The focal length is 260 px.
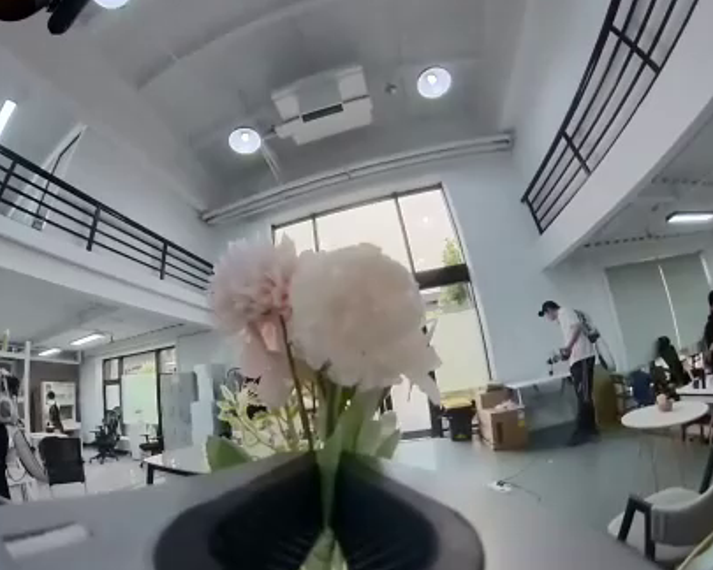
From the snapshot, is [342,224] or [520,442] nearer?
[520,442]

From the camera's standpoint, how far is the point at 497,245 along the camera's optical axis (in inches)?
165.90

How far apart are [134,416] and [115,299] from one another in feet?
13.69

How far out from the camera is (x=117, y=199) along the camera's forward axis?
3.24m

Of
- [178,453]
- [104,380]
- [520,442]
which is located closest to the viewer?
[178,453]

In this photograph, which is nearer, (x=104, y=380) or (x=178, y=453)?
(x=178, y=453)

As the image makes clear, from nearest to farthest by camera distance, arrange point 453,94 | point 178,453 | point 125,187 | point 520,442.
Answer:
point 178,453 → point 520,442 → point 125,187 → point 453,94

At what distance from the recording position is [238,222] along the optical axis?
213.71 inches

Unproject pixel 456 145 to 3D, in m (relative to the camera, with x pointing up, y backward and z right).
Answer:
(2.527, -4.512, 1.806)

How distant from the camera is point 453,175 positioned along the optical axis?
482.5 cm

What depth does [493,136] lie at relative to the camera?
170.92 inches

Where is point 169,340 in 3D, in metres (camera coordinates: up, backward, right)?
(-1.142, -4.996, -4.129)

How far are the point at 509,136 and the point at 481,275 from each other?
263.1cm

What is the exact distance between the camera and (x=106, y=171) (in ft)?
10.17

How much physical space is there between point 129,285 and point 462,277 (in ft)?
16.77

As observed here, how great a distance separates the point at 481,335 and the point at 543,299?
1122mm

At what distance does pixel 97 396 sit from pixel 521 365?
9502 millimetres

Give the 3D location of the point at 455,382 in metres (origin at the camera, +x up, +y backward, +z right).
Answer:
(-1.512, -3.951, 1.589)

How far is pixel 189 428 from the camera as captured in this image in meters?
4.04

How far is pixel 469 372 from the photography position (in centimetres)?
394.4

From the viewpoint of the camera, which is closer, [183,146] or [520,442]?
[520,442]

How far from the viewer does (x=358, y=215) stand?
5279 millimetres

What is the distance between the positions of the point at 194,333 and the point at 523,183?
22.915 ft
